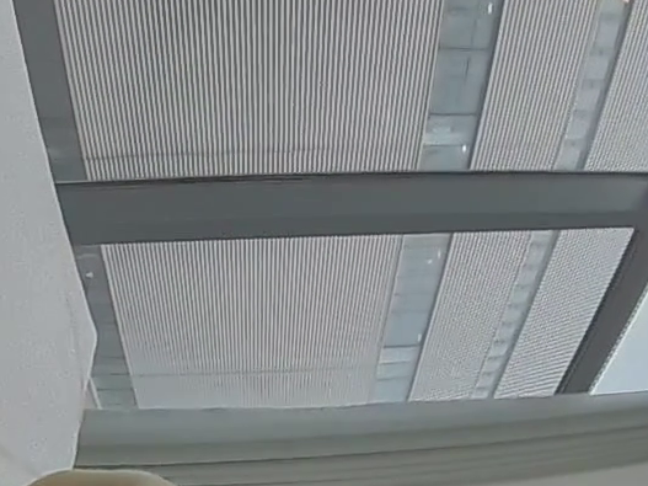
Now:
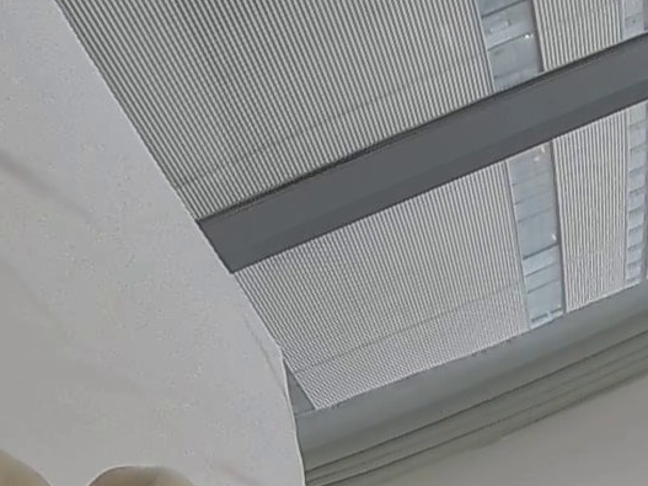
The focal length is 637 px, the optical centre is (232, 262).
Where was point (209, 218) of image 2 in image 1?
[76, 183]
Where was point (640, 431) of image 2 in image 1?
out of view
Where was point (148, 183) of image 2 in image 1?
[19, 122]
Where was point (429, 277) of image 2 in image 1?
[273, 322]
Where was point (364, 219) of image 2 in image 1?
[228, 242]
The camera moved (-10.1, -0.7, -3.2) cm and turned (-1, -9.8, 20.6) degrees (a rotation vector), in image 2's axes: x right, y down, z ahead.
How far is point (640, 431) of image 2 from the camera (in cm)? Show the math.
In image 1: out of view, so can't triangulate
Depth ≈ 190.4 cm
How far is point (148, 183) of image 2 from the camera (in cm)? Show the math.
In image 1: (19, 122)
Lens distortion: too large to triangulate
Depth ≈ 116.8 cm
